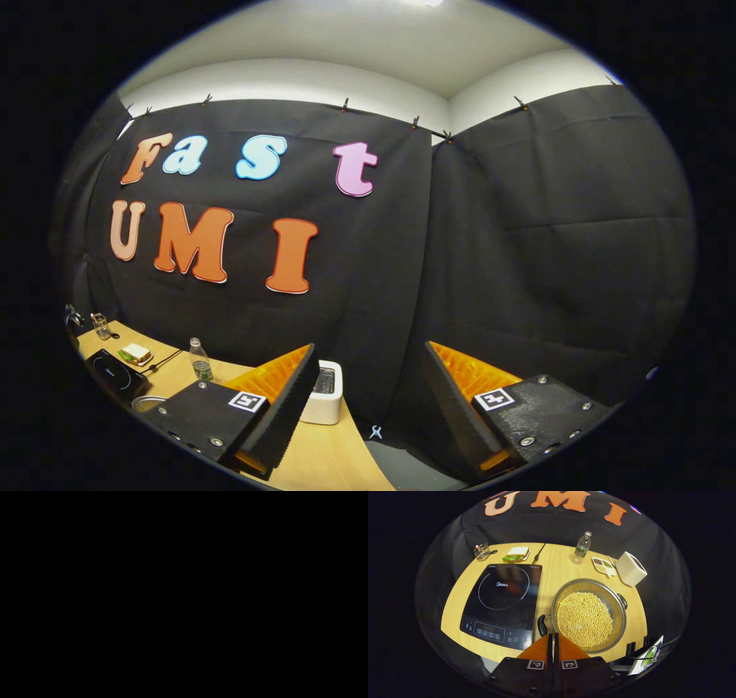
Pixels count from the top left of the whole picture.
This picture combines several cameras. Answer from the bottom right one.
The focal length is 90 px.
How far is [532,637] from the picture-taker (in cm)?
21.1

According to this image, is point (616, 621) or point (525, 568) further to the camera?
point (525, 568)

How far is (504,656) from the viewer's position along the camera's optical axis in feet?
0.624

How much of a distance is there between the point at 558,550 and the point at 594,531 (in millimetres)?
301

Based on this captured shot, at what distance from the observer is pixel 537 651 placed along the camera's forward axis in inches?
3.48

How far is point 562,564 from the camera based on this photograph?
1.440 feet

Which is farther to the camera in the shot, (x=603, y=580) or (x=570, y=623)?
(x=603, y=580)

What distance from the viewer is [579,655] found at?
0.077m

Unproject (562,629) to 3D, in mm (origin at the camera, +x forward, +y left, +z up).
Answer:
(234, -29, -101)

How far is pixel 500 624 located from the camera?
0.696 ft

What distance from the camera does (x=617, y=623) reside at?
230 millimetres

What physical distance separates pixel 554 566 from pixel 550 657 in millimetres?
416

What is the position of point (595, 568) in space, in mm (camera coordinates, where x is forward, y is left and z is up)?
(463, -253, 182)

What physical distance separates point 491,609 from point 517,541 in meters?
0.608

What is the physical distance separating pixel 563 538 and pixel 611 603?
55.8cm

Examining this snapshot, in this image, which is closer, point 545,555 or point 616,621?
point 616,621

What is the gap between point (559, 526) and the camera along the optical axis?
0.415 meters

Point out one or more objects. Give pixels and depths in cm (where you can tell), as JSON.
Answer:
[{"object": "water bottle", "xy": [582, 545]}, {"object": "small divided dish", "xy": [603, 566], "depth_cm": 46.7}, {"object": "black induction cooktop", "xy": [503, 600], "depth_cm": 25.2}, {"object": "white toaster", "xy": [630, 569]}, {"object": "clear cup", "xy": [482, 552]}, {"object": "sandwich plate", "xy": [516, 553], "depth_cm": 39.8}]
